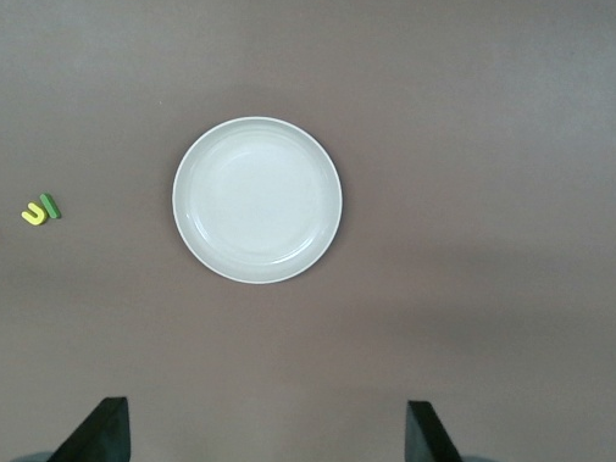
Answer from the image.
Operator: From where this photo was taken, how far away is the point at 189,262?
Robot: 595 mm
Operator: How far into the scene is the point at 31,379, counting from the camera?
Robot: 628 mm
Operator: Could you check which is nearer to the camera, the point at 592,447 or the beige plate at 256,199?
Robot: the beige plate at 256,199
Operator: Judging by depth only, is the point at 442,56 nearer to the viewer than the point at 56,437? True or false?
Robot: true
